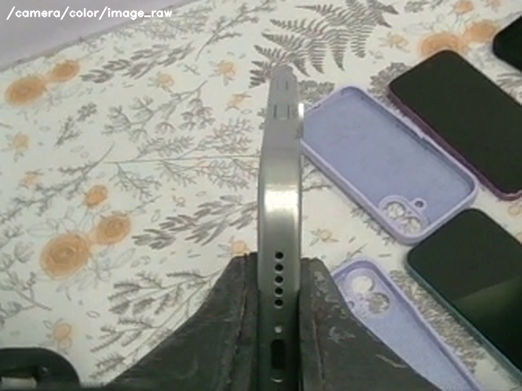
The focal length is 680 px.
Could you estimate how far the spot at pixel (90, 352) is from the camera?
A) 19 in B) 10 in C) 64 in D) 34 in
A) 19 in
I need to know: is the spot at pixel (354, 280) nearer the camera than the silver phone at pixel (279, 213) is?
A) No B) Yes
A) No
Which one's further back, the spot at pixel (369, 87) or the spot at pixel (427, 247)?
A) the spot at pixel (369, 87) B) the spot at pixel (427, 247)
A) the spot at pixel (369, 87)
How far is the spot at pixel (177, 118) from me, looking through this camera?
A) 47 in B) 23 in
B) 23 in
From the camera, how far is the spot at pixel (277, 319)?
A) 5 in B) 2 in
A) 5 in
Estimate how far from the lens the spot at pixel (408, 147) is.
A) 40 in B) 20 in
B) 20 in
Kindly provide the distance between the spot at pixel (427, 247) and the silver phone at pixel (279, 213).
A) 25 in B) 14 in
B) 14 in
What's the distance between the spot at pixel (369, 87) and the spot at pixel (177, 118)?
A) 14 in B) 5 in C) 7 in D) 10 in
C) 7 in
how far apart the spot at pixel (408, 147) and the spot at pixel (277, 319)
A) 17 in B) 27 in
A) 17 in
